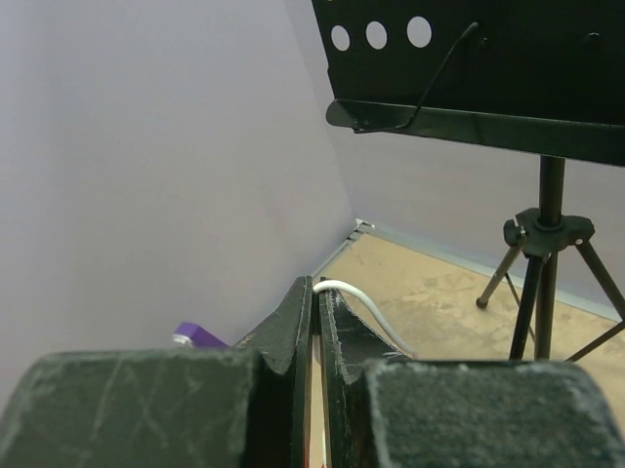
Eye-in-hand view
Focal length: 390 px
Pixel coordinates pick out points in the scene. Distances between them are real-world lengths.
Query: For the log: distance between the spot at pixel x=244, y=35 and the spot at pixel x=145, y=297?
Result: Looks like 48.1 centimetres.
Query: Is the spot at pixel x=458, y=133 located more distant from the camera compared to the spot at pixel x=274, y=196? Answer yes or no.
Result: No
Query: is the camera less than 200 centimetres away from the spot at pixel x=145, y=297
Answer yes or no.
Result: Yes
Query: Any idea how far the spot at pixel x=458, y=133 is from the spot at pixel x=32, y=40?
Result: The distance is about 52.2 centimetres.
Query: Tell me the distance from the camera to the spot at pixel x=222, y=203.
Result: I'd estimate 71.3 centimetres.
